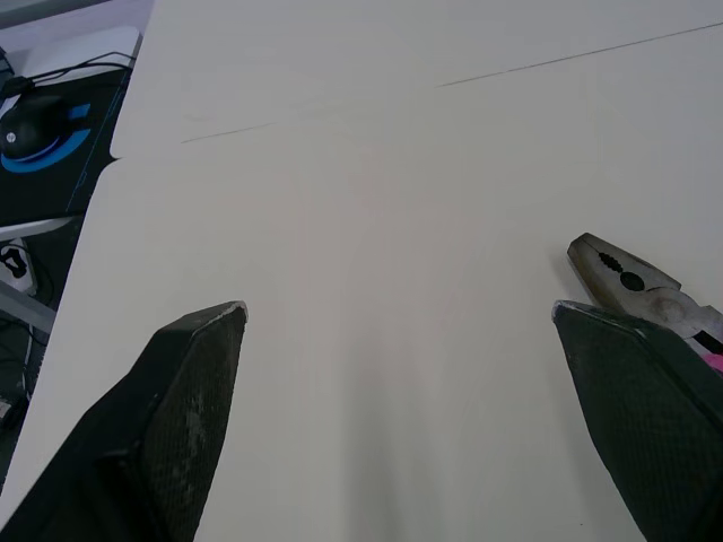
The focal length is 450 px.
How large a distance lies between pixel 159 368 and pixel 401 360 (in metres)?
0.134

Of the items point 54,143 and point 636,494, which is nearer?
point 636,494

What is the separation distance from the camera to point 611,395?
0.079 m

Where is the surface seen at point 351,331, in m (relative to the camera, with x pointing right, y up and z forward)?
(-0.006, -0.027, 0.201)

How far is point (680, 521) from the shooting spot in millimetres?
63

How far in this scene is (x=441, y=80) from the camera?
0.935 feet

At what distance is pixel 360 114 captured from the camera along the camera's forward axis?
0.283 meters

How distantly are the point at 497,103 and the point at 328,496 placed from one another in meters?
0.230

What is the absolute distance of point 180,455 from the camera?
0.210ft

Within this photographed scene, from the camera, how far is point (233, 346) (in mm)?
93

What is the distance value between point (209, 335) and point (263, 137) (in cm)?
23.8

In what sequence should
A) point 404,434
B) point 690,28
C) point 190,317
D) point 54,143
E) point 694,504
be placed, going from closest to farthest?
point 694,504, point 190,317, point 404,434, point 690,28, point 54,143

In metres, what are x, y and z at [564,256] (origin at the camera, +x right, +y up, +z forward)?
(0.090, 0.007, 0.199)

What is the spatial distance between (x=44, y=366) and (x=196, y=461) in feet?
0.699

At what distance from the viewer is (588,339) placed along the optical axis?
8.7 cm

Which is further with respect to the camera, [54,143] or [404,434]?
[54,143]

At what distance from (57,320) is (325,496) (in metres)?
0.184

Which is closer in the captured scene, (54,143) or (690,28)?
(690,28)

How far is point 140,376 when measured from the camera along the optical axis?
0.211ft

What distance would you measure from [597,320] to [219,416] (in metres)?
0.073

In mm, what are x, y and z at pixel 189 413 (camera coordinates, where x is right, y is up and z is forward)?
(-27, -22, 67)

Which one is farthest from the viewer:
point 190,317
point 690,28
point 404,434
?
point 690,28

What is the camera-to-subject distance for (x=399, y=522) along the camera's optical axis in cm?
15.8
